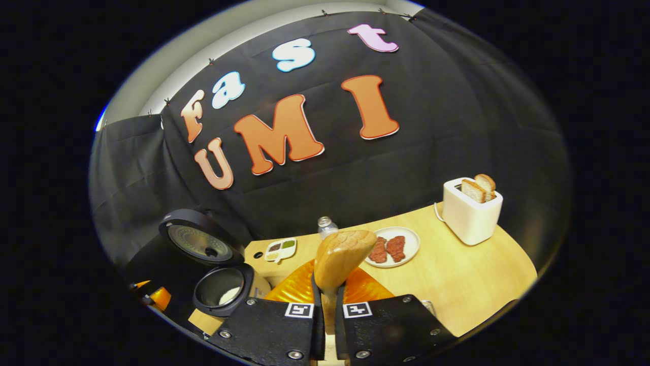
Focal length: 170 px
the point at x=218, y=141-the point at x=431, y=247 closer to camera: point at x=431, y=247
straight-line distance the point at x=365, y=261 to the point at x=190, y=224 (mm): 501
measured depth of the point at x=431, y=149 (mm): 545
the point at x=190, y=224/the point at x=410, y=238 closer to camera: point at x=190, y=224
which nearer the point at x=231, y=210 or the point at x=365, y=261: point at x=365, y=261
